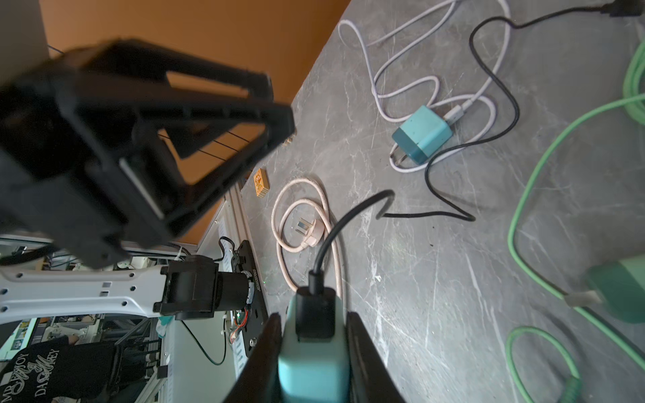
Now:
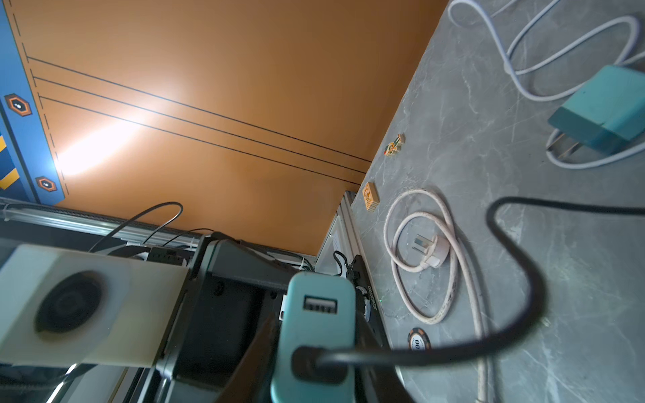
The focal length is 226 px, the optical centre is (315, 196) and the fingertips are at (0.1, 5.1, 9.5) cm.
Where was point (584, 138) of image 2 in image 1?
[408, 152]
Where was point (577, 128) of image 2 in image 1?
[406, 144]
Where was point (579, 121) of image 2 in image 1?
[407, 139]
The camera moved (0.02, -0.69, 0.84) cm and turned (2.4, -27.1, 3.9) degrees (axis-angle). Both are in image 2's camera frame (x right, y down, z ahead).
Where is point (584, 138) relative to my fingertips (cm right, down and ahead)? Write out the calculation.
In image 1: (408, 152)
Lens distortion: small, but non-square pixels can throw off triangulation
Depth by eye ≈ 16.2 cm
Right of the camera ≈ 19.3 cm
Down from the camera ≈ -3.9 cm
Offset = (right, down, depth) - fingertips = (19.3, -3.9, 16.2) - (0.1, 5.1, 9.5) = (19.2, -9.0, 6.7) cm
Would closing now pinch that exact spot? no
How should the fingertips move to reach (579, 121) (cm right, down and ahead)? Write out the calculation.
In image 1: (407, 139)
Lens distortion: small, but non-square pixels can throw off triangulation
Depth by eye ≈ 16.6 cm
Right of the camera ≈ 19.5 cm
Down from the camera ≈ -5.1 cm
Offset = (right, down, depth) - fingertips = (19.5, -5.1, 16.6) - (0.1, 5.1, 9.5) = (19.4, -10.2, 7.1) cm
Would closing now pinch that exact spot? no
